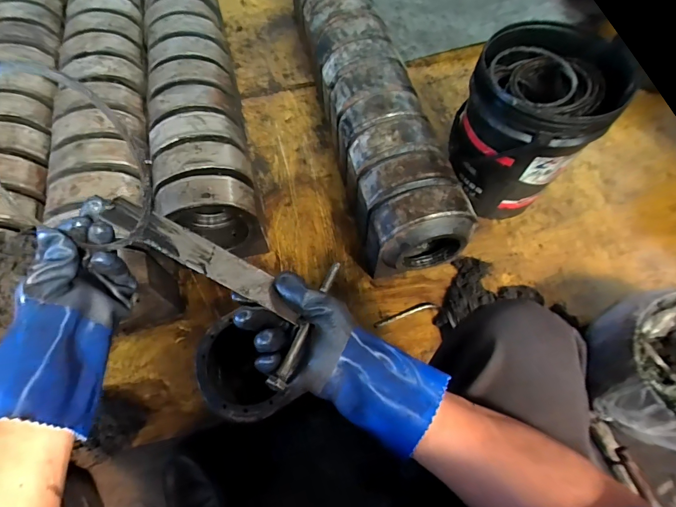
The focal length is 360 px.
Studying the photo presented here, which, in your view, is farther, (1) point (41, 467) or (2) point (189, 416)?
(2) point (189, 416)

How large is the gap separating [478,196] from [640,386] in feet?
1.752

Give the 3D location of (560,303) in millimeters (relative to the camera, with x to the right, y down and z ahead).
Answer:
(579, 130, 950)

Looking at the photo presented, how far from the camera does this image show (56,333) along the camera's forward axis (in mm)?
329

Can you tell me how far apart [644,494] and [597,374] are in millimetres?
231

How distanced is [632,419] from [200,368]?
0.855m

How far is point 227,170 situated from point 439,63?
3.199 ft

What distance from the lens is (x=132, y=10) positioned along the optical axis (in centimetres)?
116.1

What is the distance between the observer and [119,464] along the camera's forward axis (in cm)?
74.0

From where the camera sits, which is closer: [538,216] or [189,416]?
[189,416]

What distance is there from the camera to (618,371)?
73.6cm

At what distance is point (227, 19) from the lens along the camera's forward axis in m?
1.516

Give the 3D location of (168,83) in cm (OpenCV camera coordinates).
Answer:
(-44.0, -44.2, 94.6)

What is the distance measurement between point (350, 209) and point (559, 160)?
0.513 meters

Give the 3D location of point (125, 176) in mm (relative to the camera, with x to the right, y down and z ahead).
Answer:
(-478, -174, 822)

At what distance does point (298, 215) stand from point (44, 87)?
2.450 ft

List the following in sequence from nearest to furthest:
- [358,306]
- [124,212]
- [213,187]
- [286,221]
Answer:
[124,212]
[213,187]
[358,306]
[286,221]

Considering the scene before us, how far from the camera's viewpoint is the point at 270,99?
1.264 meters

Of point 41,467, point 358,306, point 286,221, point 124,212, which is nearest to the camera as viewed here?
point 41,467

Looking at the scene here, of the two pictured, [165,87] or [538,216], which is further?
[538,216]

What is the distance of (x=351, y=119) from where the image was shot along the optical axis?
0.907 meters

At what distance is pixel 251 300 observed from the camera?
366mm

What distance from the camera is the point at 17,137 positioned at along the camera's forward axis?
88.2cm
